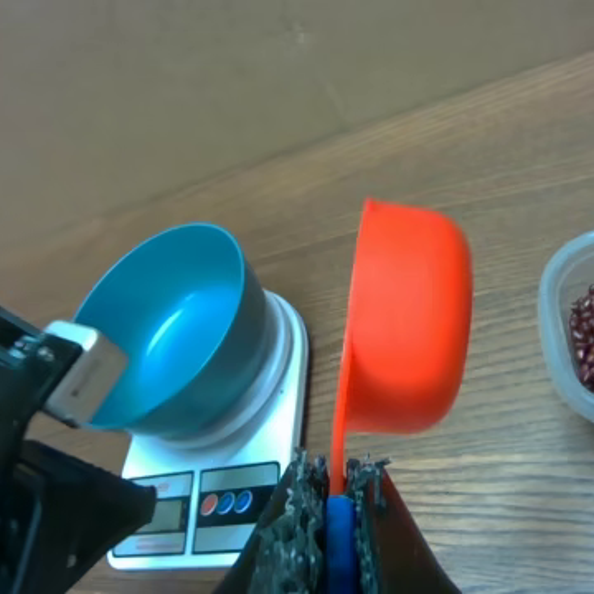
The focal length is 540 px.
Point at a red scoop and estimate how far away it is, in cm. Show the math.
Position in the image: (406, 314)
Edge pixels: (344, 345), (464, 360)
Apparent size = √((464 − 344)² + (360 − 345)²) = 121 px
Physical size ≈ 2.6 cm
Distance = focal length × physical size / apparent size = 540 × 2.6 / 121 = 11.6 cm
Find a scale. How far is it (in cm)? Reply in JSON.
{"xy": [233, 479], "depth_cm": 37.2}
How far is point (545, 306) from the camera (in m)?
0.28
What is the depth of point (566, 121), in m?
0.46
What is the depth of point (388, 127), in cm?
56.3
